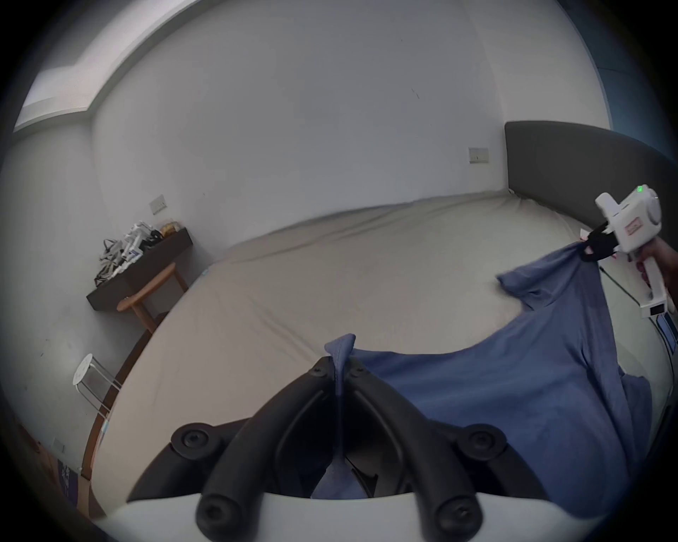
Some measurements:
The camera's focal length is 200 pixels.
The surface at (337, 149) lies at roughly 947 mm from the camera.
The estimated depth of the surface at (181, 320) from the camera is 570 mm.
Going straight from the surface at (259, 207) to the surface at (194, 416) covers 1079 mm.
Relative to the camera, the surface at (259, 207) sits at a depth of 1087 mm.
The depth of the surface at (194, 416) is 261 mm.
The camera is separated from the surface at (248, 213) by 1100 mm.
